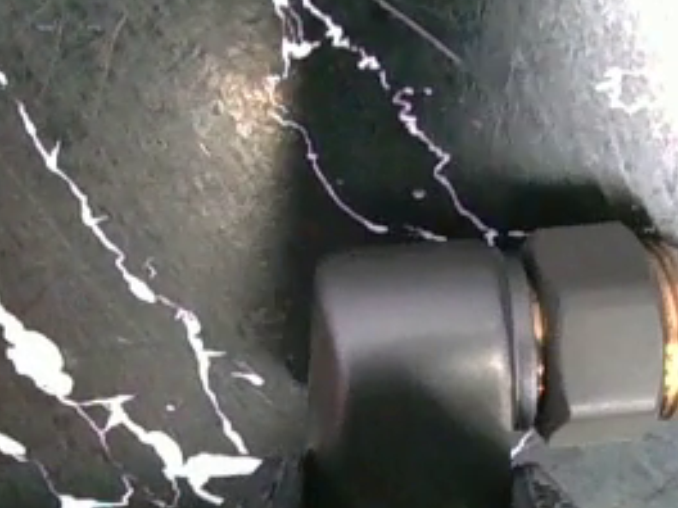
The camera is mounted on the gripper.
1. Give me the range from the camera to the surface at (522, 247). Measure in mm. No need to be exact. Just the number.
138
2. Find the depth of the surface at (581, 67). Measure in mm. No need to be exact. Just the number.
140
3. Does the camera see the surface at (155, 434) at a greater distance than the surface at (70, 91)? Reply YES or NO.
YES
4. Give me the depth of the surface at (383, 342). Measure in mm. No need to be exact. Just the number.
129
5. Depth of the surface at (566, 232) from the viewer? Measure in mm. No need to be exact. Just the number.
137
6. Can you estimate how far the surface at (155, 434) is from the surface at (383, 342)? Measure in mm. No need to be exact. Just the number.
61
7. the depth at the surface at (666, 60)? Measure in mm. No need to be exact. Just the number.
139
